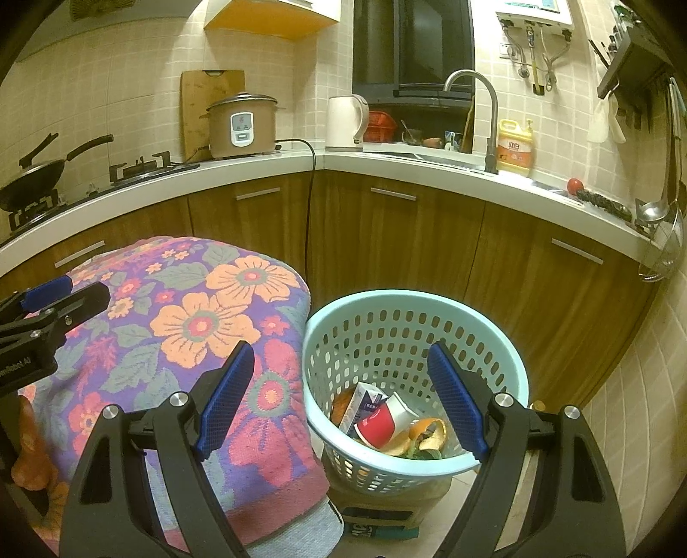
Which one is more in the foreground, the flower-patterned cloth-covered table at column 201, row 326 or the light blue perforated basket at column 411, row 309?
the flower-patterned cloth-covered table
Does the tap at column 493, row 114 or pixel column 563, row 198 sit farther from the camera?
the tap at column 493, row 114
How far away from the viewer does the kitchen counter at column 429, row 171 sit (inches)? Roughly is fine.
23 inches
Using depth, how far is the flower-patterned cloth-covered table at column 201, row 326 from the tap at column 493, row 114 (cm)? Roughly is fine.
105 centimeters
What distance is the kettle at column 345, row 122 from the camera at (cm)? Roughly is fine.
89 centimeters
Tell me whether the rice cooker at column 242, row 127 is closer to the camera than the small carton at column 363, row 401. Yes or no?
no
